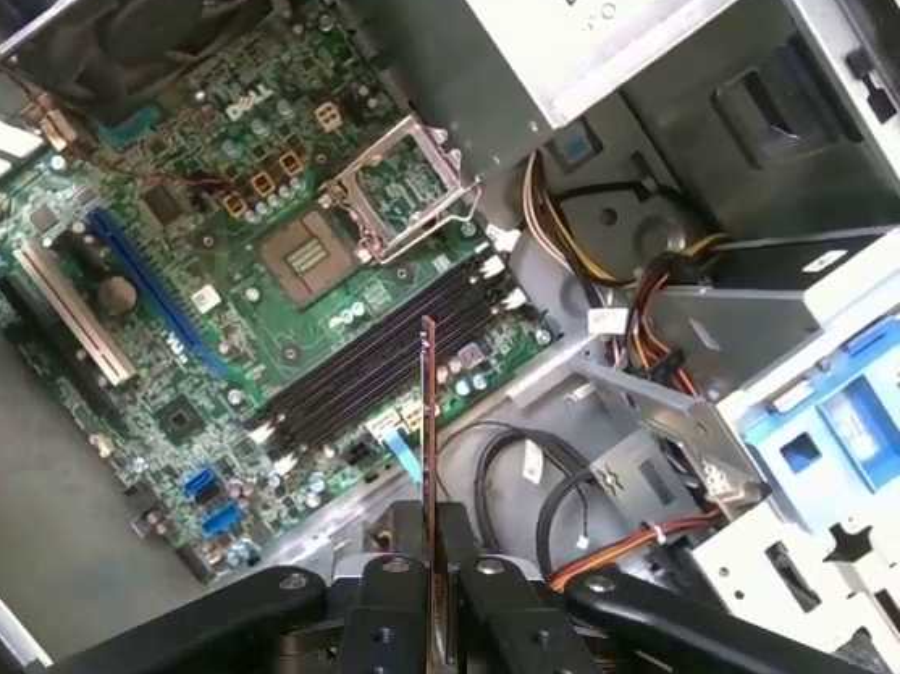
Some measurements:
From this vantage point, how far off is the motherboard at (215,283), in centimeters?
Estimated at 34.5 cm.
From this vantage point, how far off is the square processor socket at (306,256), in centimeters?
Estimated at 34.4 cm.
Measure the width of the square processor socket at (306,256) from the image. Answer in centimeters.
It measures about 4.0 cm.
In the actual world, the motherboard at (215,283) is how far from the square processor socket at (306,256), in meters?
Just about 0.051 m.
